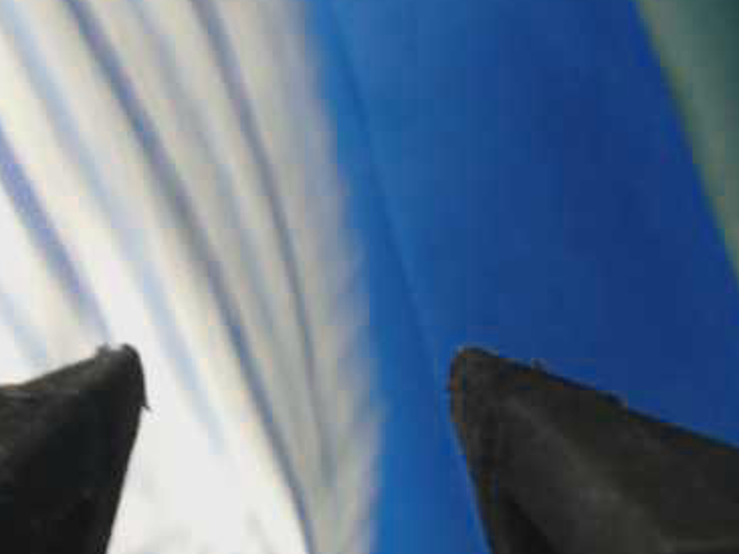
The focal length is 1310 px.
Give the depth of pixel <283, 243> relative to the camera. Close to 0.543 metres.
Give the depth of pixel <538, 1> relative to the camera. Close to 0.601 metres.
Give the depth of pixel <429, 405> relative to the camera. Close to 0.538 metres.
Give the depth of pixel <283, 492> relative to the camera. Close to 0.508 metres.
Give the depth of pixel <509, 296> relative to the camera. Close to 0.557 metres.
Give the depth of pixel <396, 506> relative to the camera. Close to 0.521 metres.
